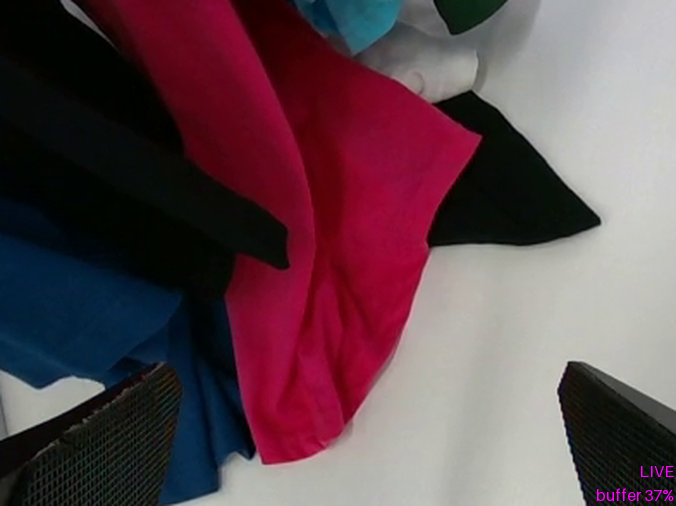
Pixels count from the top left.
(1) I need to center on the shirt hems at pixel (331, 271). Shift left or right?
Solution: left
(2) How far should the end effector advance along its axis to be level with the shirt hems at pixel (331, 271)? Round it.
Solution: approximately 21 centimetres
